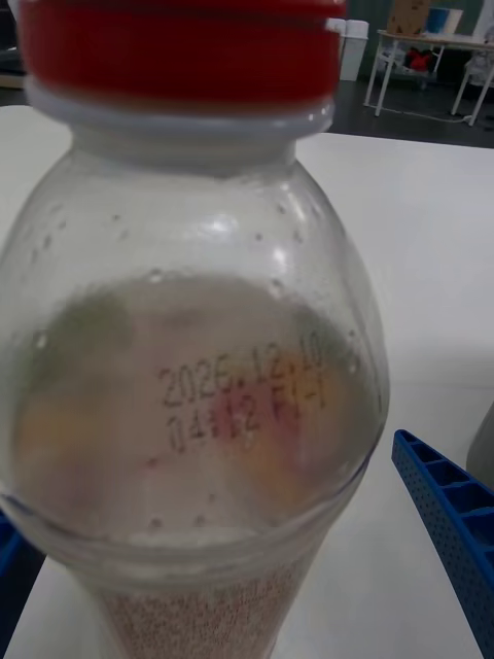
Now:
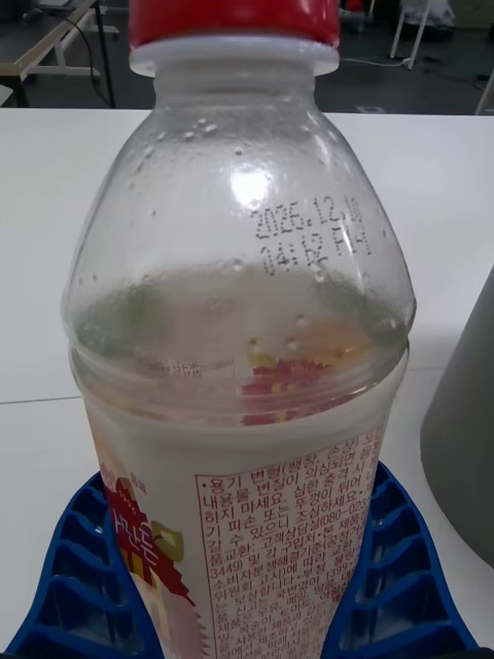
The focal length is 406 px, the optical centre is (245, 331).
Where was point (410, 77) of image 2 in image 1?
[469, 133]
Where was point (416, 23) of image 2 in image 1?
[480, 84]
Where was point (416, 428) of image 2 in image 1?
[461, 454]
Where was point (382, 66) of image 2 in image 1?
[442, 121]
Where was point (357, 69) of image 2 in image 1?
[416, 122]
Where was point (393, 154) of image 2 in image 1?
[451, 180]
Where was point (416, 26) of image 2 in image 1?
[479, 87]
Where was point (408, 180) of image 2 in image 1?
[465, 204]
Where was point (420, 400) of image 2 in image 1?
[468, 422]
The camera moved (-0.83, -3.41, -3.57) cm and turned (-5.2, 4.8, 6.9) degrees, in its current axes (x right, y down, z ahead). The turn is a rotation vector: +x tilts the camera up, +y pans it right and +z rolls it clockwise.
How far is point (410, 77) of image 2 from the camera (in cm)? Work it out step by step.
Same point in image 1: (469, 133)
Lens distortion: small
With the camera's turn undone = (469, 133) rotated by (5.2, -4.8, -6.9) degrees = (409, 70)
Disparity in y = 70 - 77 = -7 px, too small to triangulate
Estimated depth ≈ 344.6 cm
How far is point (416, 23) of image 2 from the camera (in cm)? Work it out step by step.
Same point in image 1: (480, 84)
Lens distortion: small
With the camera's turn undone = (480, 84) rotated by (5.2, -4.8, -6.9) degrees = (416, 17)
Disparity in y = 17 - 23 = -6 px, too small to triangulate
Estimated depth ≈ 407.3 cm
